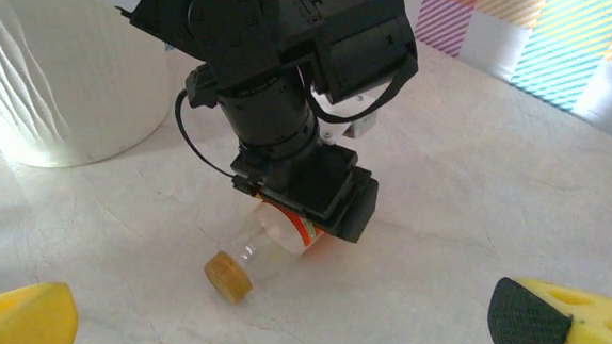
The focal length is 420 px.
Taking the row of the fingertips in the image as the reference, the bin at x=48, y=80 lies above it.
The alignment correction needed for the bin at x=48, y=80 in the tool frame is 21.8 cm left and 4.6 cm down.
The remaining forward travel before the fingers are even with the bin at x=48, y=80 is 31.0 cm.
